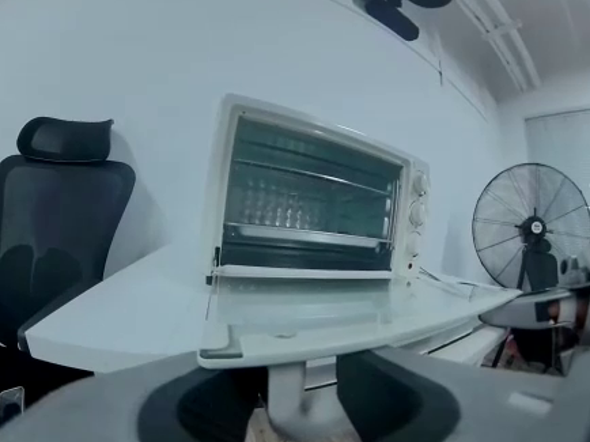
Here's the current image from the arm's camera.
Q: Would you mind estimating how wide the white toaster oven is? Reply in plain English.
A: 9.5 inches or so.
Q: From this vantage point, how far off is the white toaster oven? Reply in plain English.
A: About 13.2 inches from the camera.
